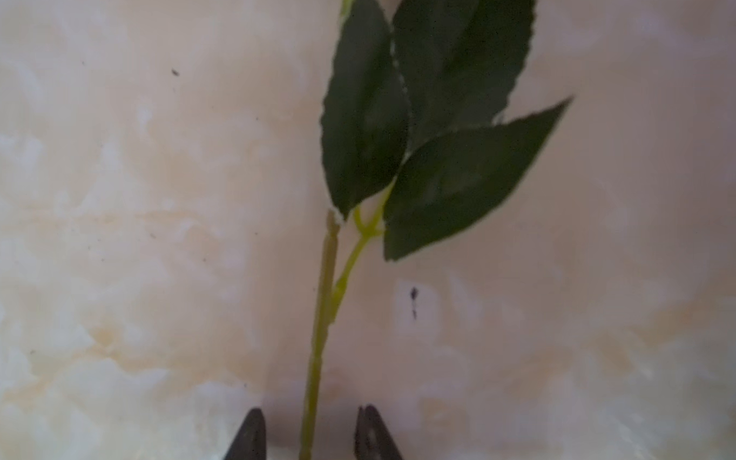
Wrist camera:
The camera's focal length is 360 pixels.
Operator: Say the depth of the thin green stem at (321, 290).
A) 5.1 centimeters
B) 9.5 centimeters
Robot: B
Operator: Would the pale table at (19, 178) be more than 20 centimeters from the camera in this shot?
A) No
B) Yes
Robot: A
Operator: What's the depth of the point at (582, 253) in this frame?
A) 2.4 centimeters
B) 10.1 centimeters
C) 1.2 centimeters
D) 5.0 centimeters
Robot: B
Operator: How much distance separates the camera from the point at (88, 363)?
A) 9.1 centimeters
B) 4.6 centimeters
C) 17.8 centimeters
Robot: A
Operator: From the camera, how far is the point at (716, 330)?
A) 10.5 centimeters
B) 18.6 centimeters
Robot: A
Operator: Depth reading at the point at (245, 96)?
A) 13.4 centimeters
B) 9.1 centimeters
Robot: B
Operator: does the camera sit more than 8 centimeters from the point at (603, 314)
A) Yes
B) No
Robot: A
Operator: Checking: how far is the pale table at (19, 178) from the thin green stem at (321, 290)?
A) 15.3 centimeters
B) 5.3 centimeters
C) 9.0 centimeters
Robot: C
